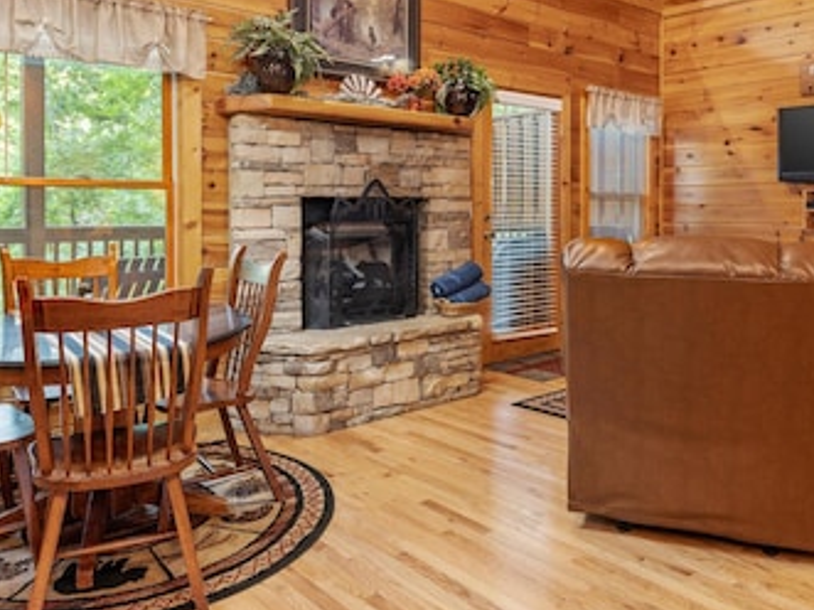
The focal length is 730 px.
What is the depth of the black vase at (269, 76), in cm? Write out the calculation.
Endpoints: (249, 74), (296, 74)
True size ≈ 25.0 cm
Size in the image = 296 − 249 = 47 px
Distance from the camera = focal length × true size ÷ size in the image = 730 × 25.0 ÷ 47 = 388.3 cm
